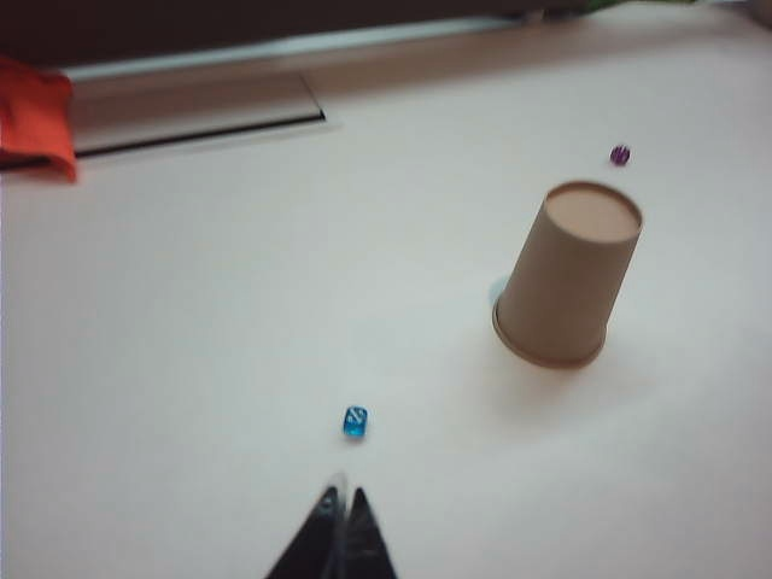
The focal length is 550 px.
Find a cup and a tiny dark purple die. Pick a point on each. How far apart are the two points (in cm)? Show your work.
Cup: at (553, 306), depth ≈ 30.9 cm
Tiny dark purple die: at (620, 153), depth ≈ 49.4 cm
Difference across the image ≈ 17.4 cm
Depth difference = 49.4 - 30.9 = 18.5 cm
Total distance = √(difference across the image² + depth difference²) = √(17.4² + 18.5²) = 25.4 cm
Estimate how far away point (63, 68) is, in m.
0.522
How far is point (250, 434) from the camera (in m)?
0.296
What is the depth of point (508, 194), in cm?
45.8
